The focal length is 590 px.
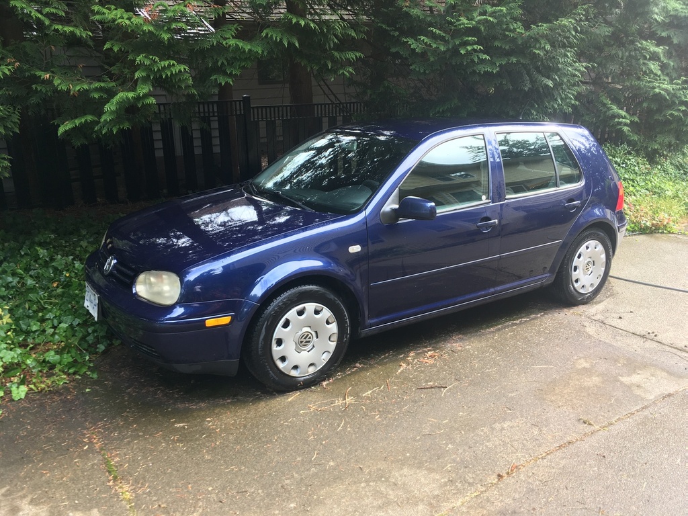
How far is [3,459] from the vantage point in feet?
10.0

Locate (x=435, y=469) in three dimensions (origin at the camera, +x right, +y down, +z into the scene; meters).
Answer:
(0.48, 1.10, 3.05)

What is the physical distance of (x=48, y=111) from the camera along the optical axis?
6188 millimetres

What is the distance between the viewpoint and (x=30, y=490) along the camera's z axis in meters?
2.84

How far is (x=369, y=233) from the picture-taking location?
12.6 ft

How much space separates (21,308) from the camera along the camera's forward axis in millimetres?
4449

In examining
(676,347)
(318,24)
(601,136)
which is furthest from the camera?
(601,136)

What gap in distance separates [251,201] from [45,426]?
1.98m

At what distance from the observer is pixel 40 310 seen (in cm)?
454

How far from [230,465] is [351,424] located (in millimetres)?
751

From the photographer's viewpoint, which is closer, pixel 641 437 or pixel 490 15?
pixel 641 437

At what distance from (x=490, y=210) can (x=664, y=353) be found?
5.64ft

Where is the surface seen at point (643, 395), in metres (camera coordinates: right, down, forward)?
(1.97, 0.90, 3.84)

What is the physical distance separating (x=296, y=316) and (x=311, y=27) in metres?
3.42

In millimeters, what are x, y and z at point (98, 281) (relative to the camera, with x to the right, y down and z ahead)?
(-1596, 155, 3807)

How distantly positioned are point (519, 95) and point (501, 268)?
12.8 ft

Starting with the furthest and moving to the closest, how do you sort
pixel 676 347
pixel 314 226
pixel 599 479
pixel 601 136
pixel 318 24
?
1. pixel 601 136
2. pixel 318 24
3. pixel 676 347
4. pixel 314 226
5. pixel 599 479

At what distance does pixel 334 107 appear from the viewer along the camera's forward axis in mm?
8852

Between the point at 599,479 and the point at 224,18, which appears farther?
the point at 224,18

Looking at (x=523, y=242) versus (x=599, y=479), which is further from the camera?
(x=523, y=242)

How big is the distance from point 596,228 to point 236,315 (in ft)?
11.3

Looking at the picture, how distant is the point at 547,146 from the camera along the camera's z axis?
16.2 ft

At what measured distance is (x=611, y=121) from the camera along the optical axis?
10016 millimetres
